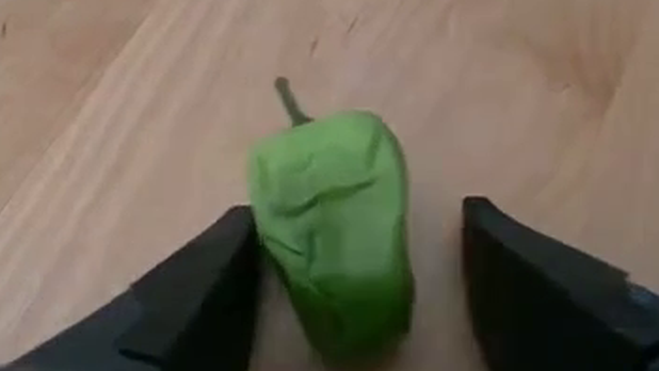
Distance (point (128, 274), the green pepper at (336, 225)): 39 mm
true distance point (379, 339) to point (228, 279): 27 mm
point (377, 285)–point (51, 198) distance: 60 mm
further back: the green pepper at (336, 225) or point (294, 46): point (294, 46)
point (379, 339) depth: 95 mm
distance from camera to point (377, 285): 87 mm
